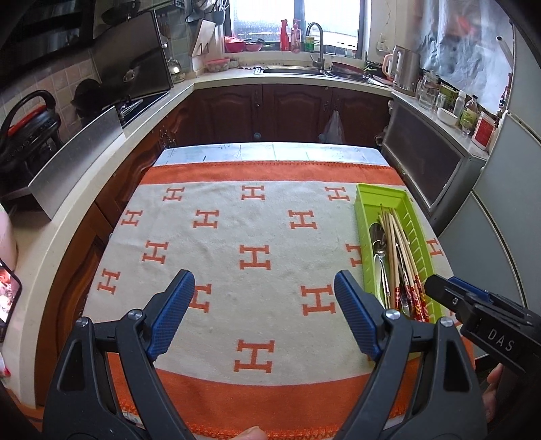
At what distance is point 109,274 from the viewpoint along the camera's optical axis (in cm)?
28.2

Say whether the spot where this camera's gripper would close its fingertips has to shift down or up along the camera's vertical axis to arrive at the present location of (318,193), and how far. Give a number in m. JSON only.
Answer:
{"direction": "up", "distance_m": 0.073}

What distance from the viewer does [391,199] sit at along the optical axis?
369mm

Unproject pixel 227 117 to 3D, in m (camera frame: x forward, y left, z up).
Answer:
(1.022, 0.203, 0.506)

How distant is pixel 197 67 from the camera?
979mm

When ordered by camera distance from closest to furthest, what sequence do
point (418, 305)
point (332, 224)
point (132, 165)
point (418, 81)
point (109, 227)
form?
point (418, 305) < point (332, 224) < point (109, 227) < point (132, 165) < point (418, 81)

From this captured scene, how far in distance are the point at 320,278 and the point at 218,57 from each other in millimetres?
1496

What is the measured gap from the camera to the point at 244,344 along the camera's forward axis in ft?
0.741

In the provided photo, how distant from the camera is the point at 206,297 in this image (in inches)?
10.64

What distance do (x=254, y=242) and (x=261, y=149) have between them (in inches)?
12.01

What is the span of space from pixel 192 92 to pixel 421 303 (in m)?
1.161

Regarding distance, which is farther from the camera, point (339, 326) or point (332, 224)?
point (332, 224)

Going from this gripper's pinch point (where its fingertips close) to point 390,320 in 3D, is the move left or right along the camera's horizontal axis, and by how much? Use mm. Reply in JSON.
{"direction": "right", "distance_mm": 52}

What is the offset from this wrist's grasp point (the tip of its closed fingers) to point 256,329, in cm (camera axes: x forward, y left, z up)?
(10.9, 1.1, -11.8)

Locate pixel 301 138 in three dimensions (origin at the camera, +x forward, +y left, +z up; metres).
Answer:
(1.118, -0.207, 0.417)

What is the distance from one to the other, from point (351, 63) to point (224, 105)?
1.056 metres

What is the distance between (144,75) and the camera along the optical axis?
0.705m

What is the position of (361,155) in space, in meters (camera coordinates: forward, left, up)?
(0.538, -0.280, 0.165)

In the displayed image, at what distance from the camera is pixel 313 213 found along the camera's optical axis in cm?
37.9

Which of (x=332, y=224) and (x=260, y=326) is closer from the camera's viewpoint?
(x=260, y=326)

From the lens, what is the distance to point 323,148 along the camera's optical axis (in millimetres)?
555

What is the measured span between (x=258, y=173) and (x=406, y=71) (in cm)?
115.8

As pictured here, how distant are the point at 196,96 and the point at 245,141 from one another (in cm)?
38.0

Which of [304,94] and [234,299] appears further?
[304,94]

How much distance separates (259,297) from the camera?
0.273 metres

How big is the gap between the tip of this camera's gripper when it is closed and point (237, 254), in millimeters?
198

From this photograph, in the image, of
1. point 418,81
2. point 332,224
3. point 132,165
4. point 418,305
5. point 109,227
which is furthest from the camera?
point 418,81
